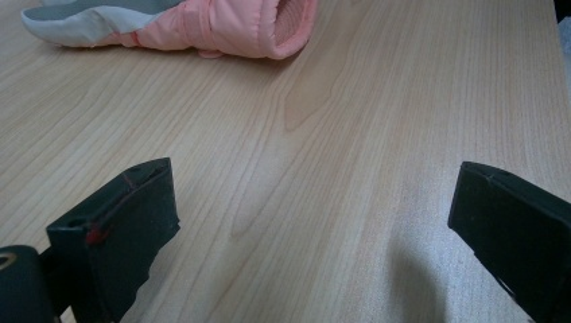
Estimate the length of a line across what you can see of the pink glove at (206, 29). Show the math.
Actual size ≈ 18.7 cm
Edges: (28, 29), (310, 29)
Size in pixels = 310 - 28 = 282 px
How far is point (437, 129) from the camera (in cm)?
14.0
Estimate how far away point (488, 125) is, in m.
0.139
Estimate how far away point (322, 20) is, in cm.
20.2
